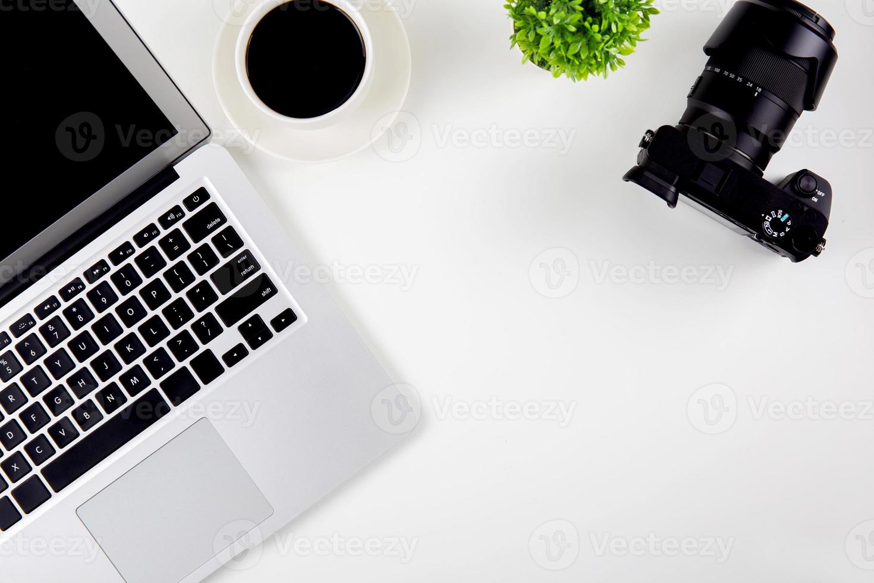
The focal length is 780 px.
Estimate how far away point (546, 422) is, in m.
0.547
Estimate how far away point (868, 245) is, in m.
0.550
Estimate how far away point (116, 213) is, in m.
0.517
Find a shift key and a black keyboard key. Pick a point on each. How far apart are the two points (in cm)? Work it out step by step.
Shift key: at (245, 300), depth: about 50.5 cm
Black keyboard key: at (105, 441), depth: about 50.8 cm
Difference across the image: about 13.0 cm
Depth difference = 50.8 - 50.5 = 0.3 cm
Straight-line distance = sqrt(difference across the image^2 + depth difference^2) = sqrt(13.0^2 + 0.3^2) = 13.0 cm
